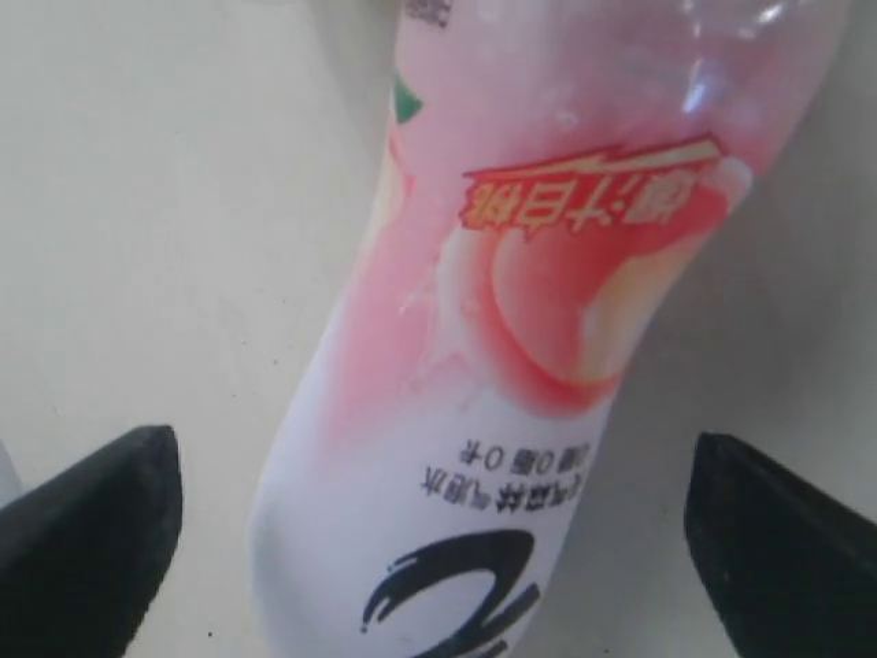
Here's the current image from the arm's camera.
[request] Report the depth value at the bottle at (577,140).
[reply] The z-distance from the camera to the bottle at (577,140) is 8.9 cm.
[request] The gripper needs to line up with the bottle at (577,140); what side-to-side move does that take?
[reply] The off-center distance of the bottle at (577,140) from the gripper centerline is 1.7 cm to the right.
